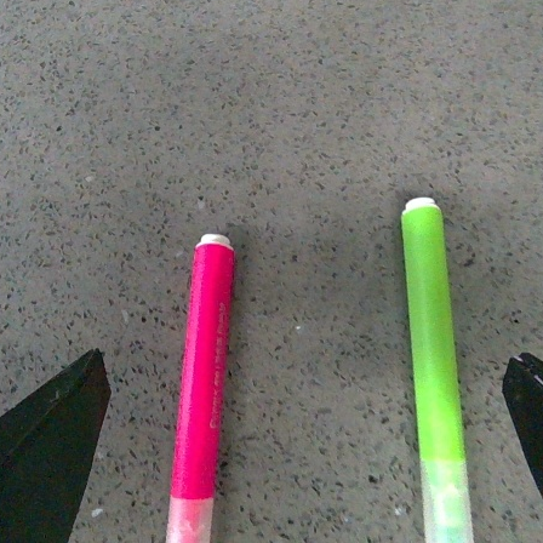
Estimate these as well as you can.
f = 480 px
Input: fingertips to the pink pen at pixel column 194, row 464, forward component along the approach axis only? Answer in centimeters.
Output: 2.9 centimeters.
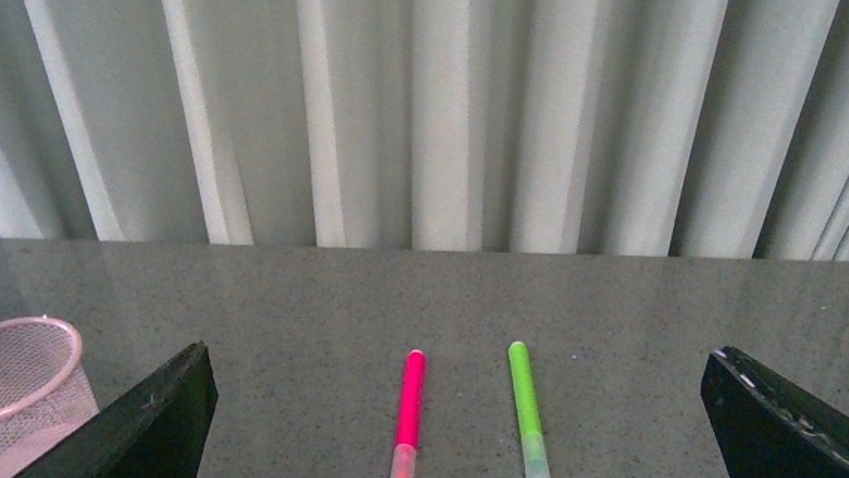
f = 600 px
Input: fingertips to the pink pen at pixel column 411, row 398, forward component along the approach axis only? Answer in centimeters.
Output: 24.3 centimeters.
